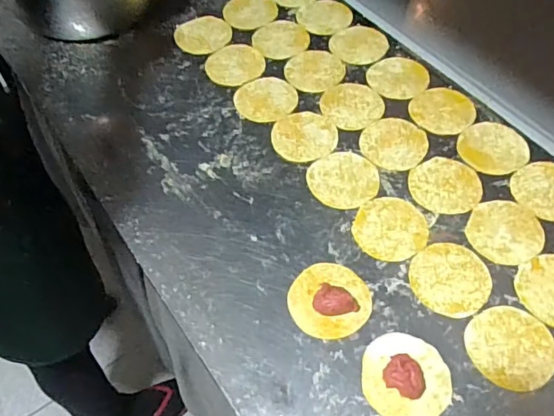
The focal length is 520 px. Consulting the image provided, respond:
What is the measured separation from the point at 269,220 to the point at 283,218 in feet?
0.053

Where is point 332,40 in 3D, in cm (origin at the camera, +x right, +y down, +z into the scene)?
(8.2, -24.9, 77.7)

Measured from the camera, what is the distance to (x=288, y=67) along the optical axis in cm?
74.5

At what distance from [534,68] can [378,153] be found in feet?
0.955

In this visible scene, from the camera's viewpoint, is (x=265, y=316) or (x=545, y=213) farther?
(x=545, y=213)

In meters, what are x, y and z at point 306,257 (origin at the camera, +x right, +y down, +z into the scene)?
(0.033, 0.054, 0.574)

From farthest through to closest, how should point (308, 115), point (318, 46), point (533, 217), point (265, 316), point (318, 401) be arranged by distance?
point (318, 46) > point (308, 115) > point (533, 217) > point (265, 316) > point (318, 401)

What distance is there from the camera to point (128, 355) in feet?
4.464

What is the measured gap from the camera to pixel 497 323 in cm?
52.4

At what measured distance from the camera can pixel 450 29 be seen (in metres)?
0.794

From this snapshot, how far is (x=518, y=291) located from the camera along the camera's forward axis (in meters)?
0.547

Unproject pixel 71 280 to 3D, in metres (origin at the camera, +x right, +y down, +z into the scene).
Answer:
(-0.316, 0.112, 0.804)

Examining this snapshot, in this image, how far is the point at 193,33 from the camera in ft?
2.569

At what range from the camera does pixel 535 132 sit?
67.6 cm

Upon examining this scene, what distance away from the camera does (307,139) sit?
668 millimetres

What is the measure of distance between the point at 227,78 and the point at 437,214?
13.48 inches

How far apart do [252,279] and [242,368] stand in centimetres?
9.7

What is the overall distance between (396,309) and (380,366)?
6.3cm

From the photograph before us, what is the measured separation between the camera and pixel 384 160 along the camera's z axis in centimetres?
64.8

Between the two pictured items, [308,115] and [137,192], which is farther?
[308,115]

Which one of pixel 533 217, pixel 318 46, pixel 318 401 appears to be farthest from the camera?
pixel 318 46

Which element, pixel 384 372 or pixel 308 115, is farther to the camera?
pixel 308 115

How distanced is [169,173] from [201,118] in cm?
10.1
